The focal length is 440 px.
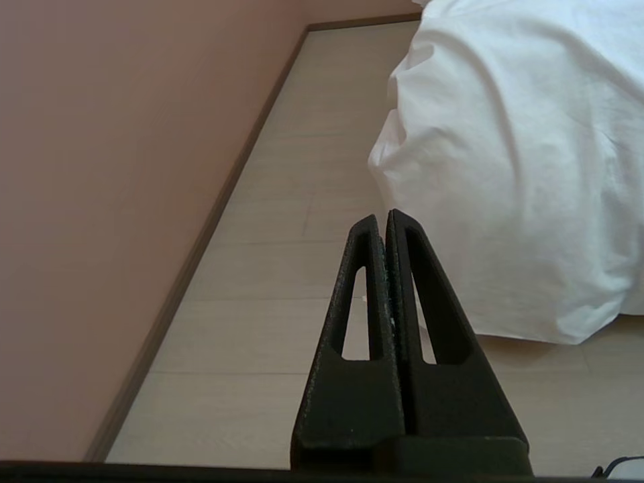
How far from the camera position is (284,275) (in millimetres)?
1064

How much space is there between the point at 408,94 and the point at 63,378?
0.69 m

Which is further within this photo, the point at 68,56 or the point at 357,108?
the point at 357,108

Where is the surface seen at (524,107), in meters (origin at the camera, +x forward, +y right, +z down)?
(0.521, 0.248, -0.164)

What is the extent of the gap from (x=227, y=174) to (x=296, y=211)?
0.918 feet

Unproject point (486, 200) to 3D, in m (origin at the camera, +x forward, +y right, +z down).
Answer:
(0.555, 0.214, -0.054)

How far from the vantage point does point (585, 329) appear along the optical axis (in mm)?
630

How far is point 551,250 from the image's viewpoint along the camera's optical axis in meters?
0.56

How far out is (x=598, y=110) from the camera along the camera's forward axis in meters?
0.51

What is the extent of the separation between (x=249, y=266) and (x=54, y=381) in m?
0.50

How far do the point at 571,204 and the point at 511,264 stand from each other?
112 mm

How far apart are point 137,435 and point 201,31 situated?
1.06m

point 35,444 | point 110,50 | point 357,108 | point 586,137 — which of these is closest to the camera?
point 586,137

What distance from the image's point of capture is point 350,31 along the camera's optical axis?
8.343 ft

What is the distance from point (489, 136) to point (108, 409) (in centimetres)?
79.1

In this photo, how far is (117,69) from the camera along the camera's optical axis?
2.896ft

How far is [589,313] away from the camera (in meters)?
0.62

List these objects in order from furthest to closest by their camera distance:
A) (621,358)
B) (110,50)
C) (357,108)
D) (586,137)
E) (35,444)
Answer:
(357,108) > (110,50) > (621,358) > (35,444) > (586,137)

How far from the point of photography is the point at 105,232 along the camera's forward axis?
2.714 ft

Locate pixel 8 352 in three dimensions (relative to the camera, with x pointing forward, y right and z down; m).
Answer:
(0.623, -0.436, 0.155)

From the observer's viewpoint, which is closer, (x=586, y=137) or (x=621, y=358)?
(x=586, y=137)

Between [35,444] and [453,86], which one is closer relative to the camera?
[453,86]

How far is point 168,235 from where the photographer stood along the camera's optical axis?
1.04 meters
